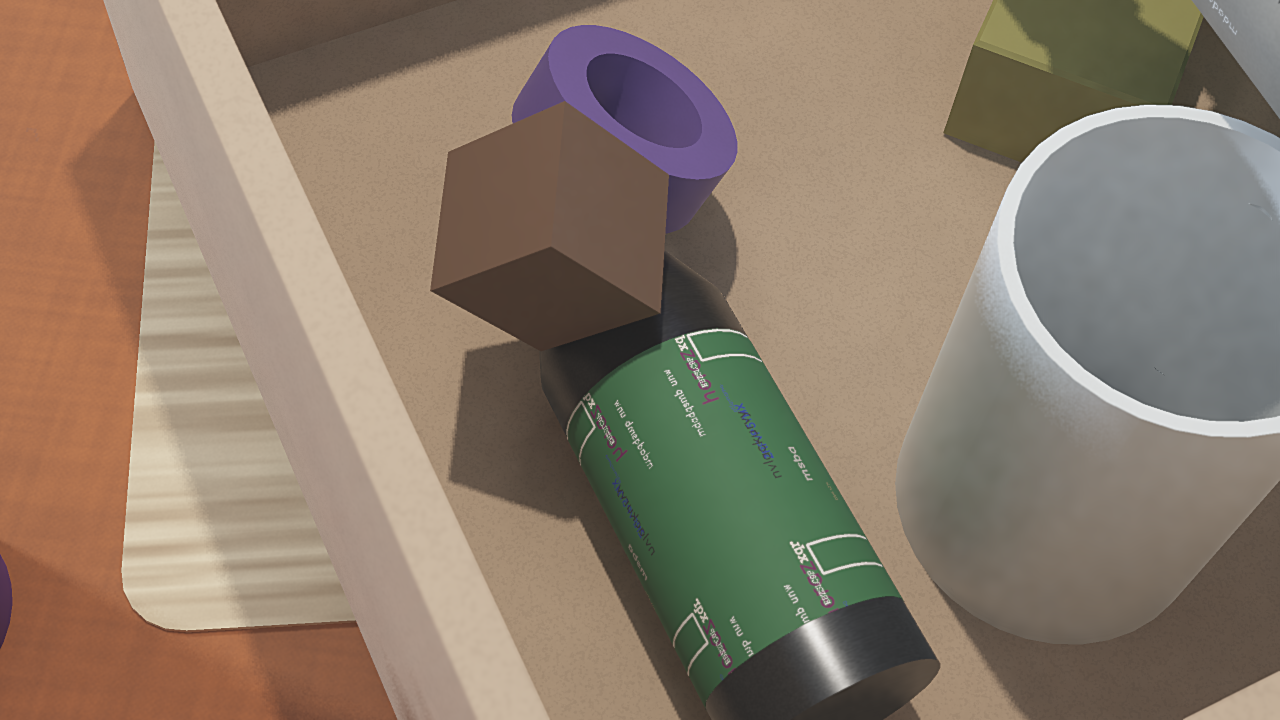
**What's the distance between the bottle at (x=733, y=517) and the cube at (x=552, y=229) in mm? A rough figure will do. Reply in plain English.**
About 71 mm.

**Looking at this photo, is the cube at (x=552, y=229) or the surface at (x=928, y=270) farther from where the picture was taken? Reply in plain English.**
The surface at (x=928, y=270) is the more distant one.

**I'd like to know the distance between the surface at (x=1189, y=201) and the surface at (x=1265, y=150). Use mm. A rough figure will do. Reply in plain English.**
About 24 mm.

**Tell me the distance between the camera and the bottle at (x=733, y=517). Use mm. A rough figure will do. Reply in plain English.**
The depth is 345 mm.

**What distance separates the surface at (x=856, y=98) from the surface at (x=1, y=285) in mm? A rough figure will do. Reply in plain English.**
About 233 mm apart.

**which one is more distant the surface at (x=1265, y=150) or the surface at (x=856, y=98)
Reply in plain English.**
My answer is the surface at (x=856, y=98).

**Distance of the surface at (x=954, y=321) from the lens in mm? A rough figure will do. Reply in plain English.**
Depth: 352 mm.

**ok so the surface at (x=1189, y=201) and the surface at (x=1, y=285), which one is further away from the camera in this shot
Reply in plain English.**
The surface at (x=1, y=285).

